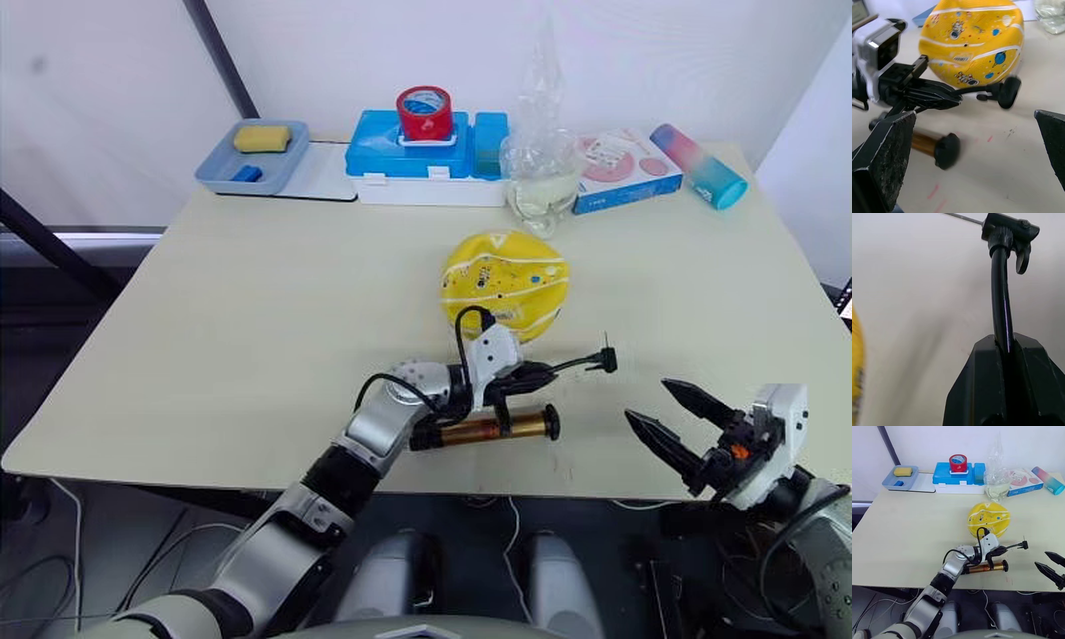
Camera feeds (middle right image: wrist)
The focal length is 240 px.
**hey which is further back, pixel x=859, y=391 or pixel x=985, y=370
Answer in a sentence.**
I'd go with pixel x=859, y=391.

**Note to self: check how much farther pixel x=890, y=379 is from the camera than pixel x=1001, y=299. Answer in a sentence.**
It's 8.0 centimeters farther away.

**How far away does pixel x=1029, y=340 sit from the point where this was shot? Tell me briefly.**
8.2 centimeters from the camera.

**What is the distance between pixel x=1036, y=392 and pixel x=1001, y=299, measured point to point? Tell me briefly.**
About 4.3 centimeters, straight-line.

**Which one's nearer, pixel x=1036, y=392 or pixel x=961, y=328? Answer in a sentence.**
Pixel x=1036, y=392 sits closer.

